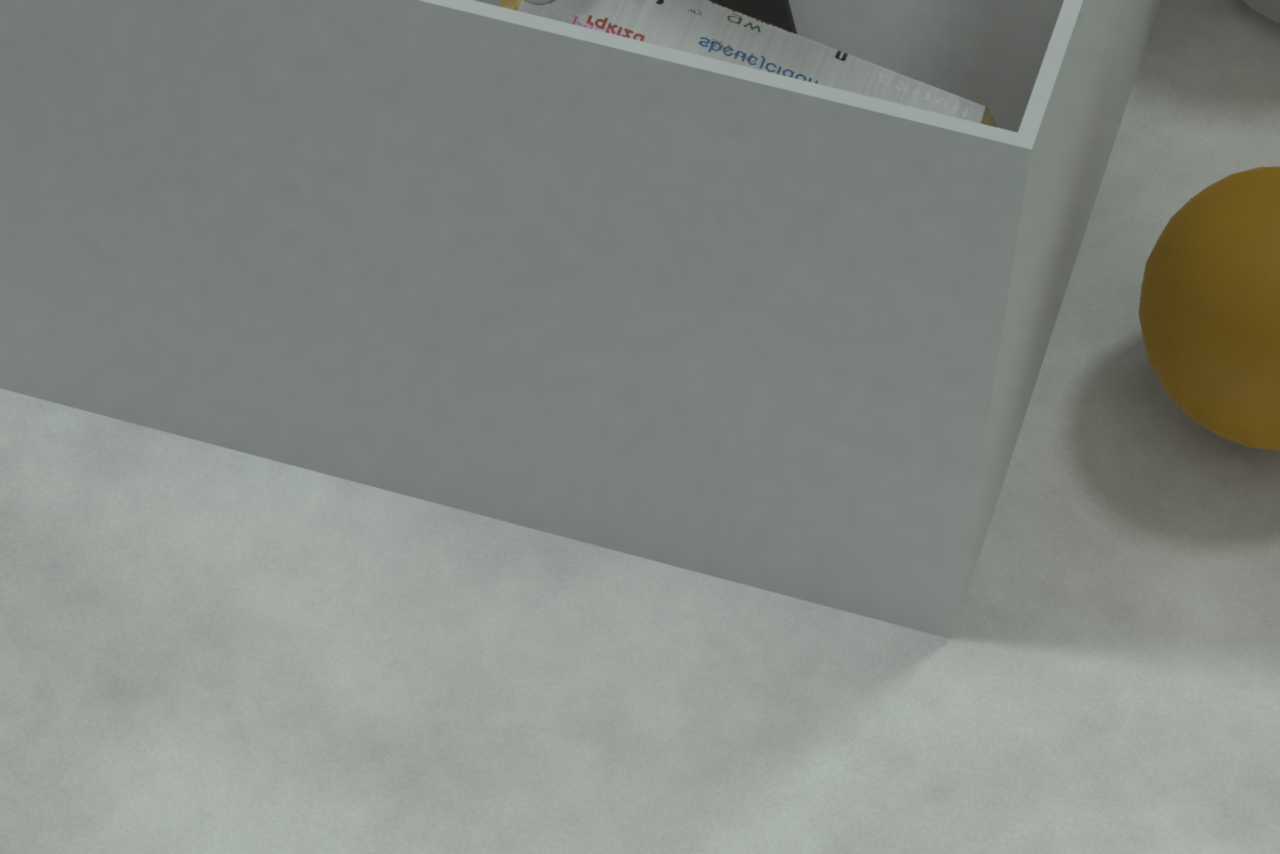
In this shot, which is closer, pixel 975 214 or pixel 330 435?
pixel 975 214

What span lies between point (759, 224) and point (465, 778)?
0.155 m

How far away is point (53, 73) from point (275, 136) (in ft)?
0.180

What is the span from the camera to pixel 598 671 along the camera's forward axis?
101.4 cm

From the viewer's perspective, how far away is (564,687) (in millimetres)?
1011

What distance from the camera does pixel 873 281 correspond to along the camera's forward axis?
94.2cm

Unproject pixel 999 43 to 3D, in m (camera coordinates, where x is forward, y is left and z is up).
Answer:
(1.161, -0.100, 0.106)

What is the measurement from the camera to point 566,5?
3.257 ft

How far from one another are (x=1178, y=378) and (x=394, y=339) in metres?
0.197

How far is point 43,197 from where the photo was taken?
100.6 cm

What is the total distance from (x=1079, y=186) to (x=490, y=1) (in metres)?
0.194

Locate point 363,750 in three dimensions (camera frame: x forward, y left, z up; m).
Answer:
(0.996, 0.066, -0.077)

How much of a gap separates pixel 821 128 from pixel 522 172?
7.7cm

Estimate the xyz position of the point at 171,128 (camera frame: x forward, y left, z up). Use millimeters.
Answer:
(974, 109, 70)

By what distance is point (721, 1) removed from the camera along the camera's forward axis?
1155 millimetres

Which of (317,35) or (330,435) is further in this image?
(330,435)

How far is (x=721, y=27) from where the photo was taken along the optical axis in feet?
3.281

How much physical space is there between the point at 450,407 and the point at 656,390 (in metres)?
0.057

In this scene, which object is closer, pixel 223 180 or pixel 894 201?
pixel 894 201

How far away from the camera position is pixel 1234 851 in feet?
3.240

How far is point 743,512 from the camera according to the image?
3.327 feet
